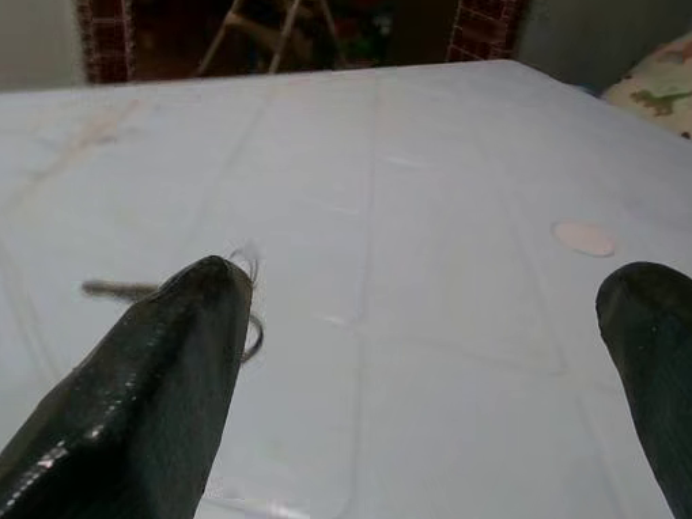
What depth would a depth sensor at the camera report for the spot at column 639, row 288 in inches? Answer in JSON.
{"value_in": 3.5}
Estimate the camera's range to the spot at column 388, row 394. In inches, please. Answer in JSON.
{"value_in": 10.2}
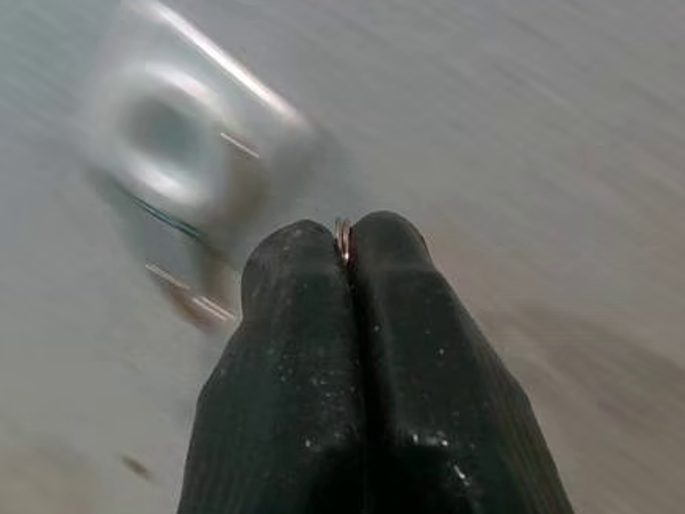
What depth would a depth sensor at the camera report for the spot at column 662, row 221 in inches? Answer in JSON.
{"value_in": 3.9}
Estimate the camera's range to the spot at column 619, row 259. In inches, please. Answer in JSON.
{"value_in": 4.1}
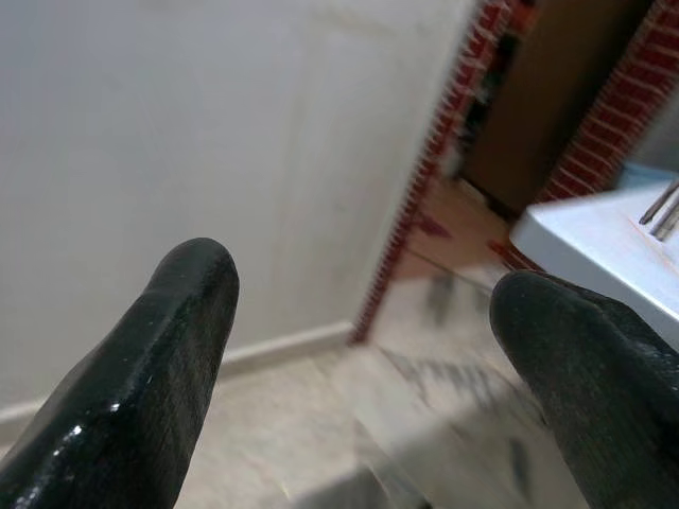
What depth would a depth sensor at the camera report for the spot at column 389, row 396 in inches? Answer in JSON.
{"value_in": 40.4}
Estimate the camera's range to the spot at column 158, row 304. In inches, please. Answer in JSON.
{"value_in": 2.8}
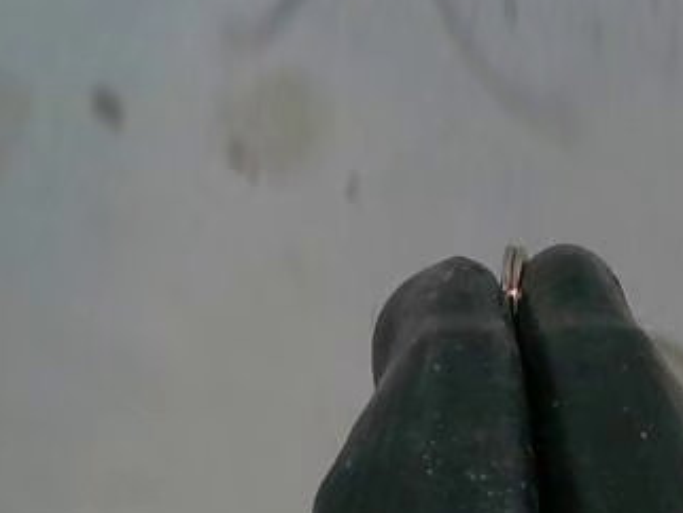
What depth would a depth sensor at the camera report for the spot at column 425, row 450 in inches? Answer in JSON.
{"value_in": 2.5}
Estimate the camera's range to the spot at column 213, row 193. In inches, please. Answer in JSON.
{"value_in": 8.1}
